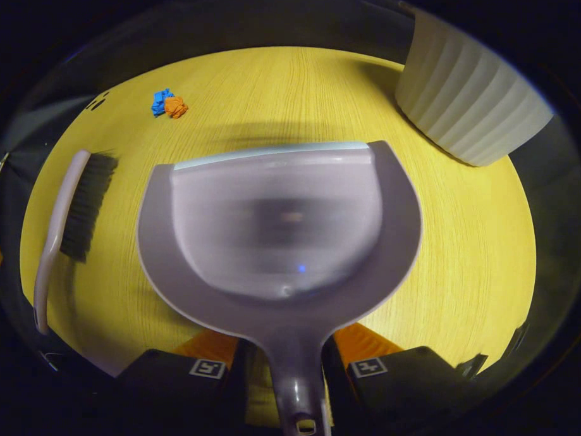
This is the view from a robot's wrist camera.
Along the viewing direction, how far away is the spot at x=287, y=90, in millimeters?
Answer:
Estimated at 211 millimeters.
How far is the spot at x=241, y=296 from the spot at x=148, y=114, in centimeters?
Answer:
Around 30.1 centimeters, point to point.
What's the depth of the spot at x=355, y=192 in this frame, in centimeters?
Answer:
Maybe 15.5 centimeters.
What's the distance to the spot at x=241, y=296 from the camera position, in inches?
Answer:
It's roughly 5.2 inches from the lens.
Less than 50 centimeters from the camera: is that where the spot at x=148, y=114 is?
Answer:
yes
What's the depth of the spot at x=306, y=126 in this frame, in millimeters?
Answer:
187 millimeters from the camera.
